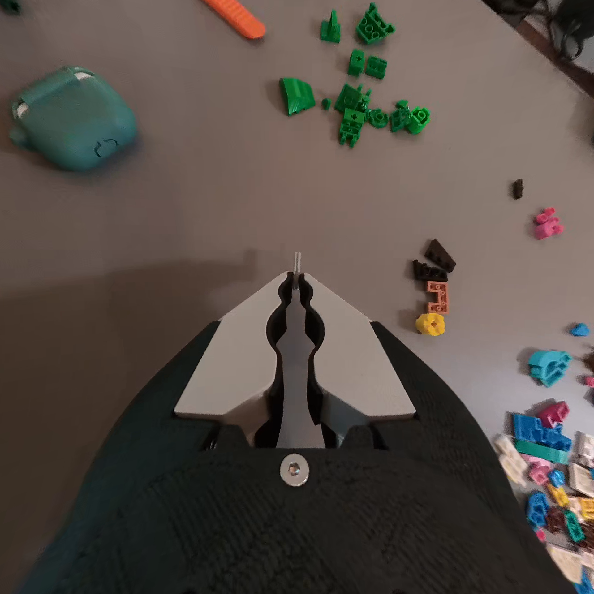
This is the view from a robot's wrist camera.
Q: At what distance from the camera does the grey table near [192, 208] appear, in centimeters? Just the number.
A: 17.1
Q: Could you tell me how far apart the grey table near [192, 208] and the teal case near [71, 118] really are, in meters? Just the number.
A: 0.077
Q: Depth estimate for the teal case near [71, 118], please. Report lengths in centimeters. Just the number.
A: 14.3
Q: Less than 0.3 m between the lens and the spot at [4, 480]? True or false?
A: True.
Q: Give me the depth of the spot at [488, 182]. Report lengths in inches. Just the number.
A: 8.4
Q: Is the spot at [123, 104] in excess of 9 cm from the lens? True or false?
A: True.
